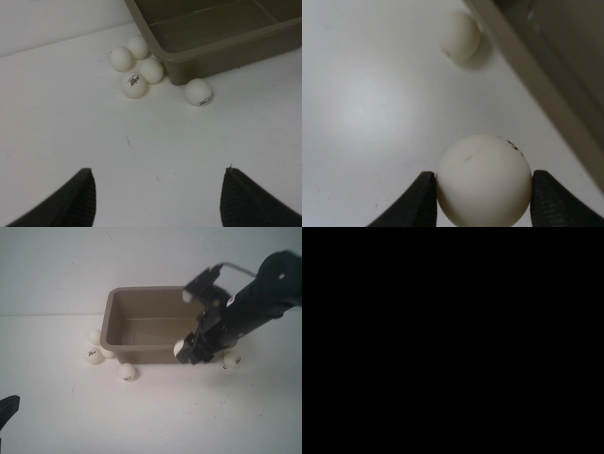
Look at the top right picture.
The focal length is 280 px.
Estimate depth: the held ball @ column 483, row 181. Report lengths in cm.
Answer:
10.5 centimeters
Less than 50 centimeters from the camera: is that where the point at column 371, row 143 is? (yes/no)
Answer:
yes
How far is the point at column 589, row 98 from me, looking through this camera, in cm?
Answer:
25.8 centimeters
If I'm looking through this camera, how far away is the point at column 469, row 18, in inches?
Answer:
9.8 inches
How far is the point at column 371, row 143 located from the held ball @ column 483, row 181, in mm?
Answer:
202 millimeters
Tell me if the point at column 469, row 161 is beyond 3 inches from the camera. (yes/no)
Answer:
yes
